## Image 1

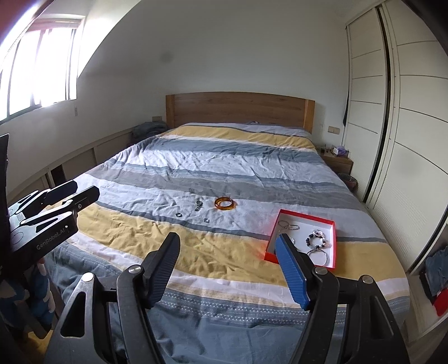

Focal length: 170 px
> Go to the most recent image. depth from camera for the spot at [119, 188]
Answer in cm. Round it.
74
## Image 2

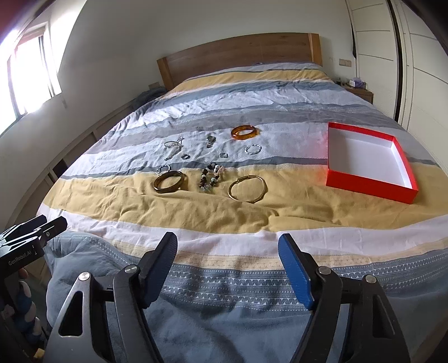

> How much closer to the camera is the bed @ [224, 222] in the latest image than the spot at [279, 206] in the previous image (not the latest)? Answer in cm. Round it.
38
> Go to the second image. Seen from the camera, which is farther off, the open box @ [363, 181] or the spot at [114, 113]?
spot at [114, 113]
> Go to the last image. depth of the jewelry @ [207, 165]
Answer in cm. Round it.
40
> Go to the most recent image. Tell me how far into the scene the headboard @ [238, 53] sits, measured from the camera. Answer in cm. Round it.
140
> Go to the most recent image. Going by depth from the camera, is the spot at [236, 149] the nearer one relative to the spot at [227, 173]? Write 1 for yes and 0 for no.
0
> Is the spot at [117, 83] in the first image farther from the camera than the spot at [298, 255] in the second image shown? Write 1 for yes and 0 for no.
1
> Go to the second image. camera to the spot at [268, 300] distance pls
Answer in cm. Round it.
17
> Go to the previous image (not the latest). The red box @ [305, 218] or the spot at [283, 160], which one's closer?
red box @ [305, 218]
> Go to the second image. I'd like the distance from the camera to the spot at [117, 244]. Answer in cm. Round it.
26
